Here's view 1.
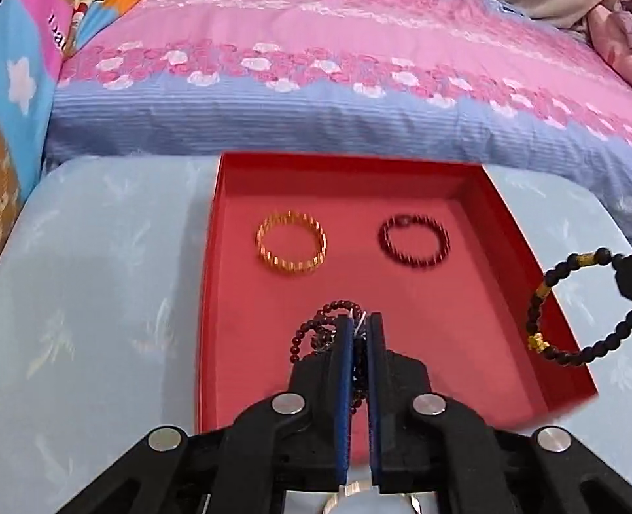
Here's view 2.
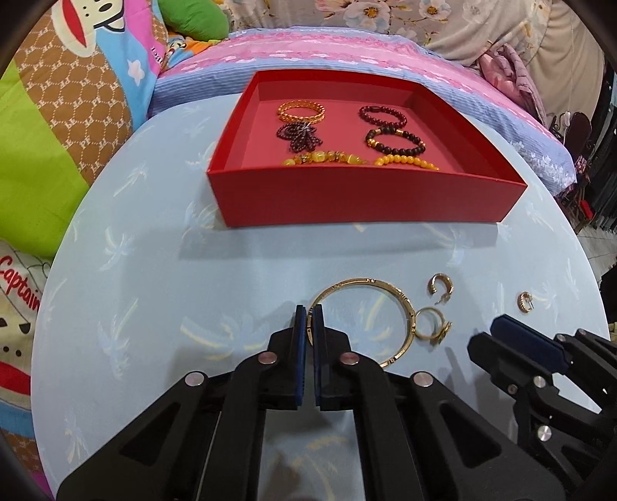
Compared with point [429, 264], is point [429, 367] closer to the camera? yes
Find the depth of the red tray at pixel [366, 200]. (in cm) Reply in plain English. Its depth is about 14 cm.
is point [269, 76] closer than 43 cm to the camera yes
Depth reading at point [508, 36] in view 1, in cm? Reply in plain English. It's roughly 76 cm from the lens.
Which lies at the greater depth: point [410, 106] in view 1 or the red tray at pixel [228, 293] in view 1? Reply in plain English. It would be point [410, 106] in view 1.
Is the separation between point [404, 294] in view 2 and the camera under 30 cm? yes
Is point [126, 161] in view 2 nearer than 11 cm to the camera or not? no
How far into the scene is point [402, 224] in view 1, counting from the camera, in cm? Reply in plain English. Roughly 35 cm from the viewpoint.
